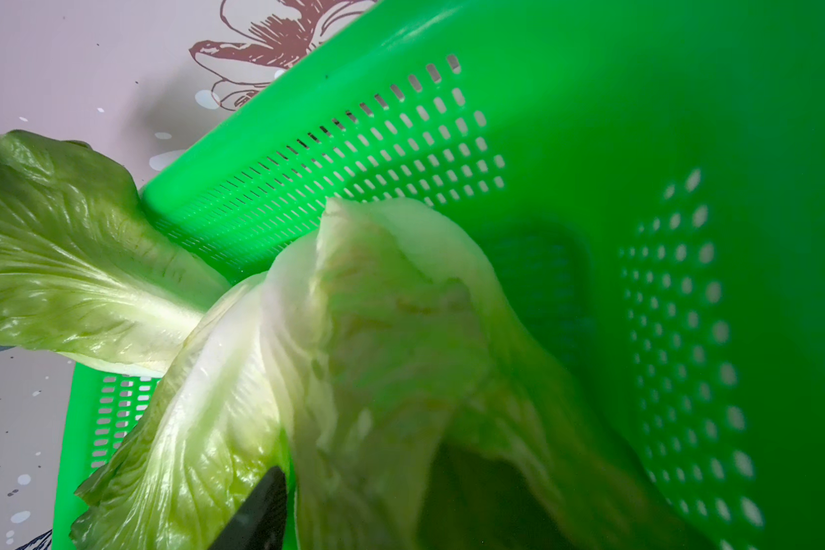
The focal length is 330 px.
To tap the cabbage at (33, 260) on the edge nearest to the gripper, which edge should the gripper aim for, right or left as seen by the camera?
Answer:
right
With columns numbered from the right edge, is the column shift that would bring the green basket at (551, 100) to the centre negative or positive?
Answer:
positive
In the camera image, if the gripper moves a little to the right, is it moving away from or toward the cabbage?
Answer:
away from
